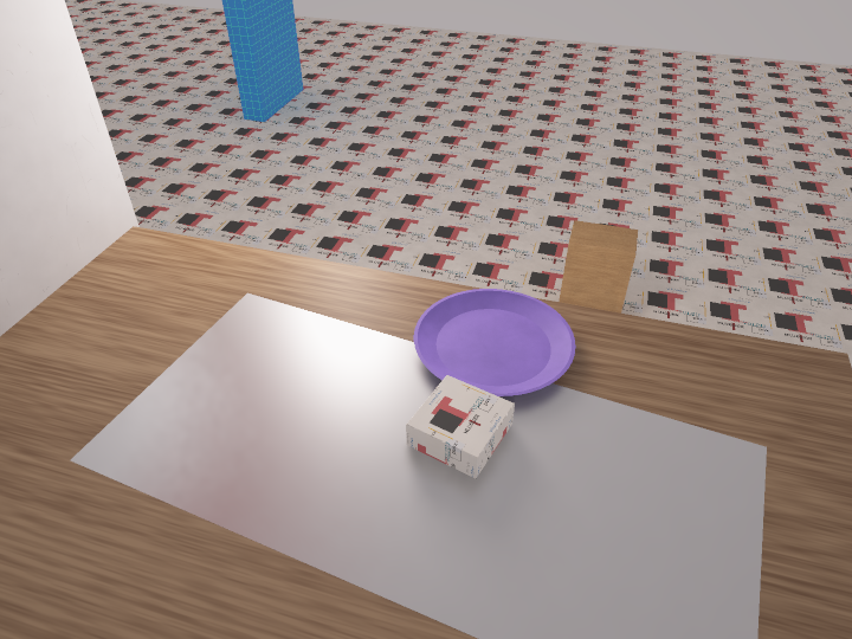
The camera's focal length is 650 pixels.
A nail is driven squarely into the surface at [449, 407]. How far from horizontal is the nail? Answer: 90°
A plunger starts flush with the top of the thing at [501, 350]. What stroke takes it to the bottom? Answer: 1.3 cm
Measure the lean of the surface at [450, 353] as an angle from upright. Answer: 90°
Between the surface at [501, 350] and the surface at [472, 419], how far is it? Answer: 15.5 cm
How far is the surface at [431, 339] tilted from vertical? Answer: 66°
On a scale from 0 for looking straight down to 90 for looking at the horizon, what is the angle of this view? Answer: 50°
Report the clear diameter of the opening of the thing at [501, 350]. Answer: 19.6 cm
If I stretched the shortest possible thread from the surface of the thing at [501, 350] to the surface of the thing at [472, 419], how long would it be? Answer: 0.4 cm
